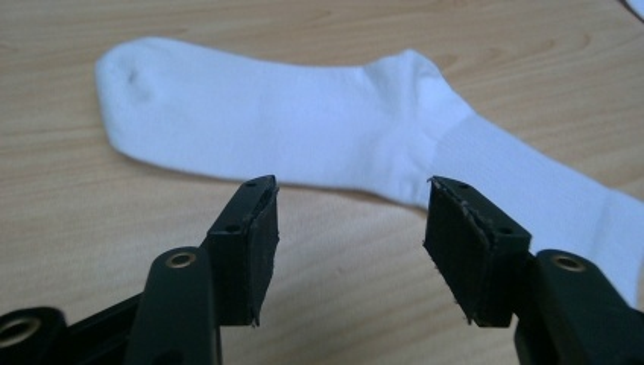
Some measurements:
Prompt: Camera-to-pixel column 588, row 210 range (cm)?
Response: Depth: 16.6 cm.

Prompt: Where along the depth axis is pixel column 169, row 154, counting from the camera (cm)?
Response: Looks like 15.5 cm.

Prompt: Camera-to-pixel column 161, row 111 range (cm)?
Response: Close to 16.2 cm.

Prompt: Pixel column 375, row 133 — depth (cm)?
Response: Pixel column 375, row 133 sits about 17.9 cm away.

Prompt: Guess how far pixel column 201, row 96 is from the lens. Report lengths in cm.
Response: About 17.9 cm from the camera.

